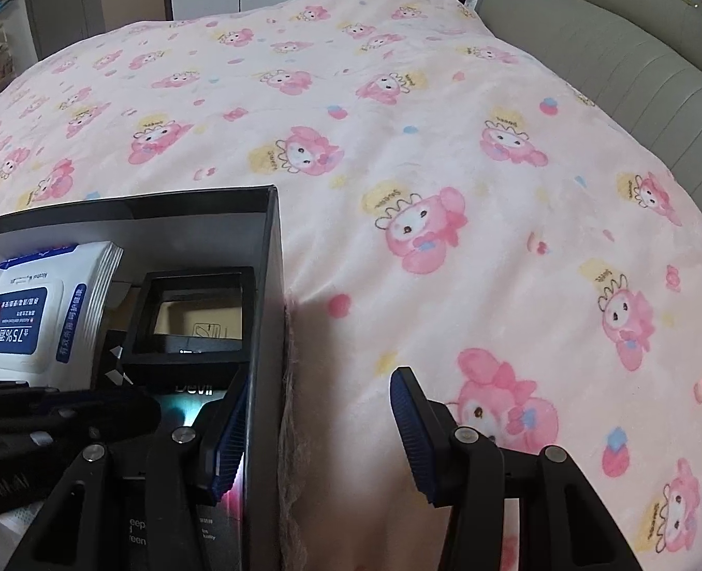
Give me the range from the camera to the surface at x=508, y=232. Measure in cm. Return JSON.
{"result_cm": 22.3}
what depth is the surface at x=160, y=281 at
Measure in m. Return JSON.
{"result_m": 0.160}
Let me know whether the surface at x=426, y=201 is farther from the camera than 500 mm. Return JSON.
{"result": false}
